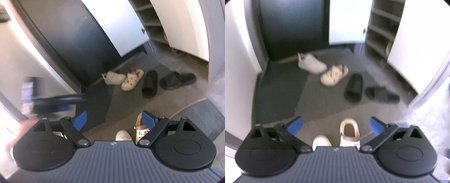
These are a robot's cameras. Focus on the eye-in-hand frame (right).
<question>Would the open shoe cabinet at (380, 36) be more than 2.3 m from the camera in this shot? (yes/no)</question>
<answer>no</answer>
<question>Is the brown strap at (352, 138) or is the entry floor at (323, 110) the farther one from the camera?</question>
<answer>the entry floor</answer>
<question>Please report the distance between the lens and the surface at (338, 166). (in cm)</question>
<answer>4.7 cm</answer>
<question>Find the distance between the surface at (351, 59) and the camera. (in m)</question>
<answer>1.026 m</answer>
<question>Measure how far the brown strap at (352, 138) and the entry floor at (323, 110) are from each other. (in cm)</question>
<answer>27.6 cm</answer>
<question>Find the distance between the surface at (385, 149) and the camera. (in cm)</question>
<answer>5.6 cm</answer>
